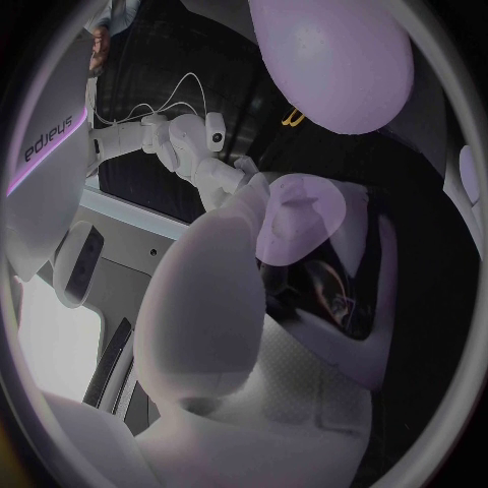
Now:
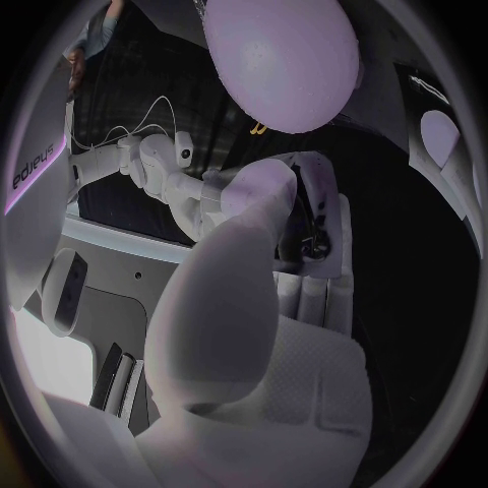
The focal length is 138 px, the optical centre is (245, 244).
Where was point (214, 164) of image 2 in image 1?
[236, 151]
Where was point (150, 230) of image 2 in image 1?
[169, 209]
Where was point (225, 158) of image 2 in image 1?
[248, 146]
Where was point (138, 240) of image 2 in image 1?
[156, 218]
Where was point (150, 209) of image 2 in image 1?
[170, 189]
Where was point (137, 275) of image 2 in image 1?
[153, 251]
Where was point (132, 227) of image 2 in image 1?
[151, 205]
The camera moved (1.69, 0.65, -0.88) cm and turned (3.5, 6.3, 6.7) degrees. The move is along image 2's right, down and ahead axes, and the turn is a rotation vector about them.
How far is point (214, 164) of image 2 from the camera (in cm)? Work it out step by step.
Same point in image 1: (236, 151)
Lens distortion: too large to triangulate
Depth by eye ≈ 114.1 cm
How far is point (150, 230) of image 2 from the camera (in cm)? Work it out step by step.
Same point in image 1: (169, 209)
Lens distortion: too large to triangulate
Depth by eye ≈ 141.6 cm
